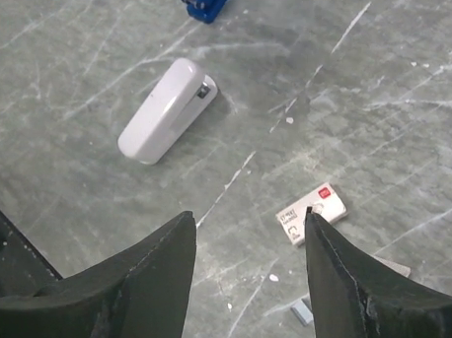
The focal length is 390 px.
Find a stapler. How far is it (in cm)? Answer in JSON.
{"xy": [182, 95], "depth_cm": 33.9}
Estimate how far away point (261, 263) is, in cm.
33.9
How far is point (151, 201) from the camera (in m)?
0.374
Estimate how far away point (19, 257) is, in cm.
39.2
